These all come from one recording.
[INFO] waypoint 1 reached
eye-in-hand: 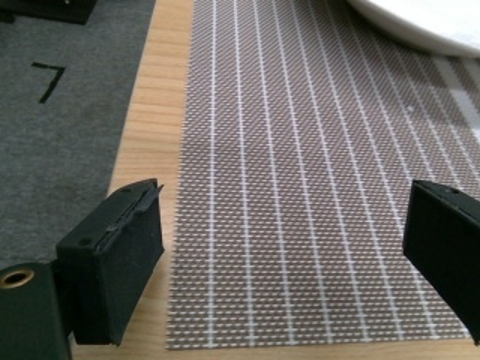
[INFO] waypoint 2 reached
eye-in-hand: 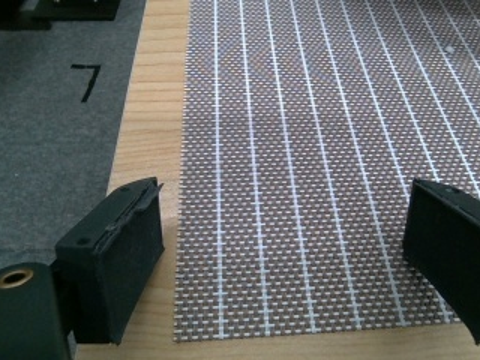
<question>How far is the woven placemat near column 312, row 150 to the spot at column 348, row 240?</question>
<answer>The distance is about 3.5 centimetres.</answer>
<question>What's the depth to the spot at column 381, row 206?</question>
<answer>Depth: 10.7 centimetres.</answer>
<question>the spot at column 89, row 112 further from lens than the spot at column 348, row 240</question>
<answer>Yes.</answer>
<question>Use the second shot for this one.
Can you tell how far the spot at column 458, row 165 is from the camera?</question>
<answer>Roughly 11.3 centimetres.</answer>
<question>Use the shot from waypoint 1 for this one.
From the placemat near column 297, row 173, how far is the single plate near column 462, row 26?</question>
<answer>Estimated: 19.9 centimetres.</answer>
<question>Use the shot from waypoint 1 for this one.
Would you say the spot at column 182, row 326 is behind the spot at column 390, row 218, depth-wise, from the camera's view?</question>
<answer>No.</answer>
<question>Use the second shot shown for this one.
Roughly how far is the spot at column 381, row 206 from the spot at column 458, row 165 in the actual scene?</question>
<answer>That's roughly 3.5 centimetres.</answer>
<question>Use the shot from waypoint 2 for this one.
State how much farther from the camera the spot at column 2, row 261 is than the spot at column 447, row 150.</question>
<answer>Looks like 64.8 centimetres.</answer>
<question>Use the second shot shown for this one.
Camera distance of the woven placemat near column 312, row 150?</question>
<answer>Estimated at 11.9 centimetres.</answer>
